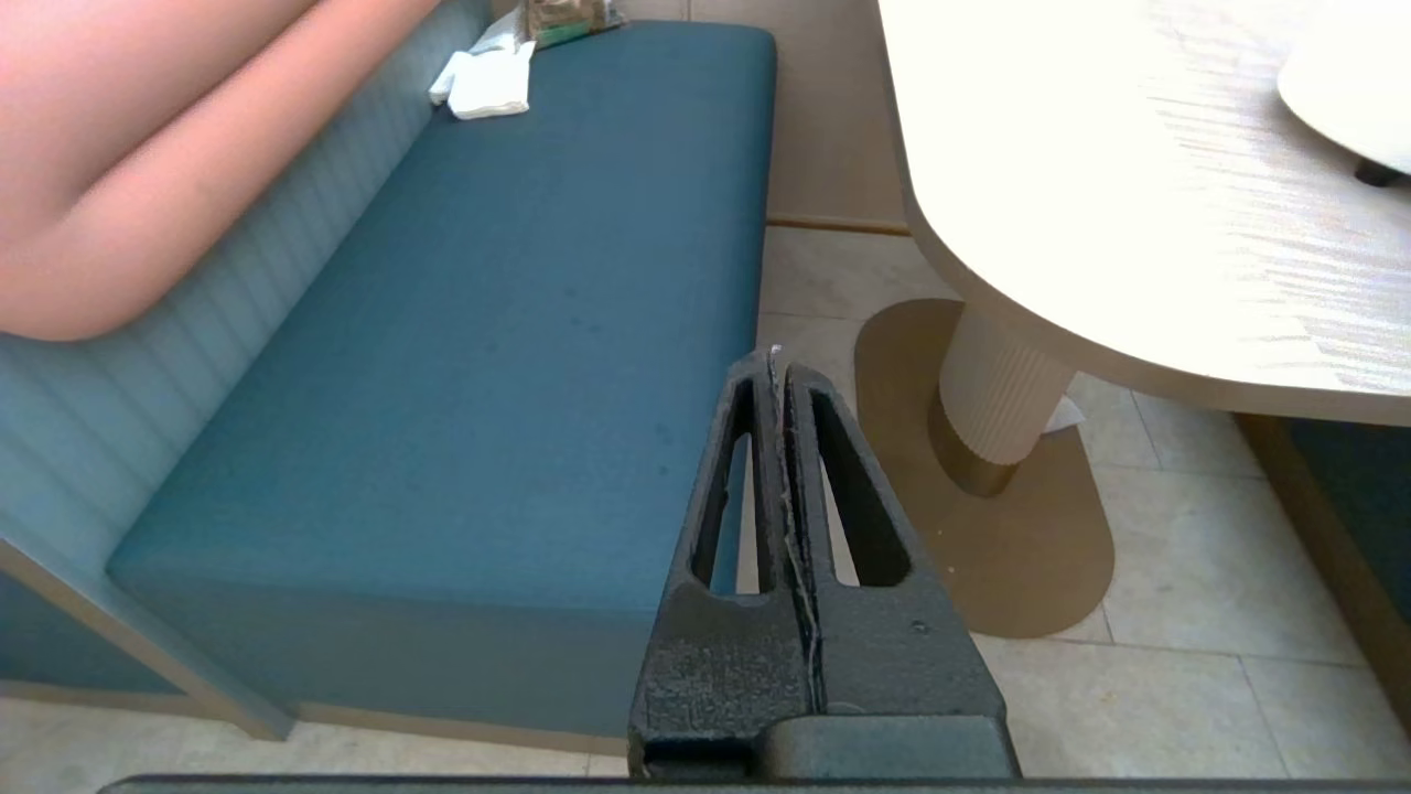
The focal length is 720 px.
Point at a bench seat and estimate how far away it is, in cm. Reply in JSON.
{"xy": [529, 332], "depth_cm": 79.0}
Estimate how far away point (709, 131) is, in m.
1.083
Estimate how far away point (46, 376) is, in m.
0.539
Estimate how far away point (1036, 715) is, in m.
1.021
